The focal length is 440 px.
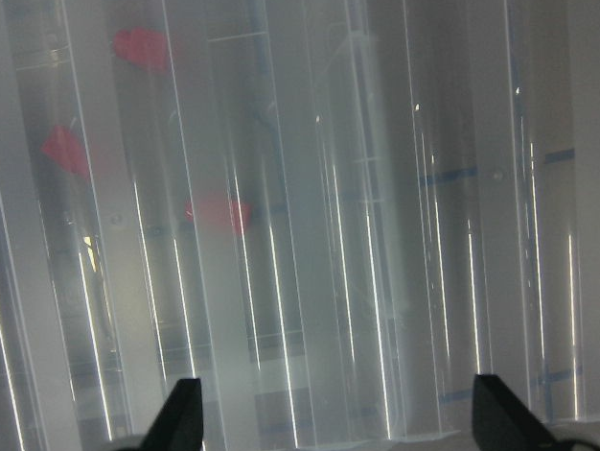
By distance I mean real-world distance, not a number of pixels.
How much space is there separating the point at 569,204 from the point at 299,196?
0.29m

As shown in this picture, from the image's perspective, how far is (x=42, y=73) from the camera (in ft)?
1.45

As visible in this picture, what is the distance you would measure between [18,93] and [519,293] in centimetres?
56.1

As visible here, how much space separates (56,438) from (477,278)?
0.49 m

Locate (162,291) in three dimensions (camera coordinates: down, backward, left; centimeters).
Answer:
(6.9, -46.9, 14.5)

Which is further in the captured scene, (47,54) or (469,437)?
(469,437)

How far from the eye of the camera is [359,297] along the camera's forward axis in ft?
1.56

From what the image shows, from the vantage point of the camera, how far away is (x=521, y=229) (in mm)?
470

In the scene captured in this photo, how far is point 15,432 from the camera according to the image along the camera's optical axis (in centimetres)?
48.2

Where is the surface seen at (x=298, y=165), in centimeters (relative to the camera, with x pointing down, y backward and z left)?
(-6.2, -45.7, 0.1)

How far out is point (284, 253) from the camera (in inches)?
18.40

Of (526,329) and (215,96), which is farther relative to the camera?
(526,329)

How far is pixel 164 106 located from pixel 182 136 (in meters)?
0.03

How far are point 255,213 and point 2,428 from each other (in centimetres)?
36.1

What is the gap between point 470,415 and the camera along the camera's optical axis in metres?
0.49

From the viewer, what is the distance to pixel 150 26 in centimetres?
43.9

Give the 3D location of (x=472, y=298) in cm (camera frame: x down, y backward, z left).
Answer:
(7.9, -47.8, -18.6)

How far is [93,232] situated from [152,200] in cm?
7.1

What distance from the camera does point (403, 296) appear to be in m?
0.48

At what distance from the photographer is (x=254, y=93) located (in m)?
0.45

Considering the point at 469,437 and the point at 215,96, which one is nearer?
the point at 215,96
